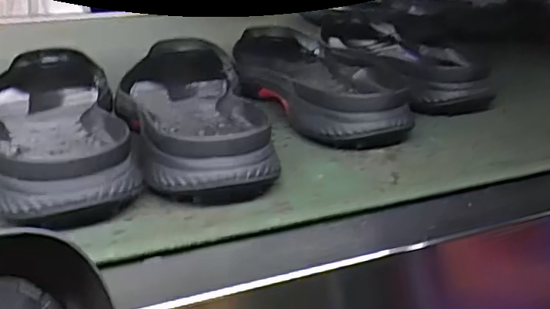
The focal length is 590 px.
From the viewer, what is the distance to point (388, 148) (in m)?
0.464

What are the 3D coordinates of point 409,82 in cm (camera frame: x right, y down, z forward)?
(12.7, -6.8, 55.8)

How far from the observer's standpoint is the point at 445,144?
47.7 centimetres

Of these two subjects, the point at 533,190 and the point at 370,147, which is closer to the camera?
the point at 533,190

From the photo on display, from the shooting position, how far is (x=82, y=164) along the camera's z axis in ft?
1.107

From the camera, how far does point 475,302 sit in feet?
2.788

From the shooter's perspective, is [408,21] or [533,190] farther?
[408,21]

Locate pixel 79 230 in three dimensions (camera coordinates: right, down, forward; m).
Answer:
(-0.113, 0.044, 0.339)

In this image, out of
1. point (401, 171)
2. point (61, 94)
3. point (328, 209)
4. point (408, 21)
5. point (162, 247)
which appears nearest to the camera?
point (162, 247)

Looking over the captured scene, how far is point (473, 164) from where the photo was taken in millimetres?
437

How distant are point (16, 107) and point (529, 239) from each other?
70.4cm

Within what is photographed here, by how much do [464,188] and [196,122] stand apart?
19.6 cm

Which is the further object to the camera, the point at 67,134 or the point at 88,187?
the point at 67,134

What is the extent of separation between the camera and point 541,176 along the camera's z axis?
409 mm

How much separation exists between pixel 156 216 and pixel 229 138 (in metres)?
0.066

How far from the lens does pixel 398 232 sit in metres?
0.329

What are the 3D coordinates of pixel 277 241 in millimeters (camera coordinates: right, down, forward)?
(1, 48, 326)

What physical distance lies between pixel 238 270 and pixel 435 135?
0.863 feet

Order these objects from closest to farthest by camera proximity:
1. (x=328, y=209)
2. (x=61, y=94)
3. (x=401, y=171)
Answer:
(x=328, y=209) < (x=401, y=171) < (x=61, y=94)

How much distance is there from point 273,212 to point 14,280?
0.184 meters

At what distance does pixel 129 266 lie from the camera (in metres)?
0.307

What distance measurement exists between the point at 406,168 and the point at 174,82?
0.248 metres

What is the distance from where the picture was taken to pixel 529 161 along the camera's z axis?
17.42 inches
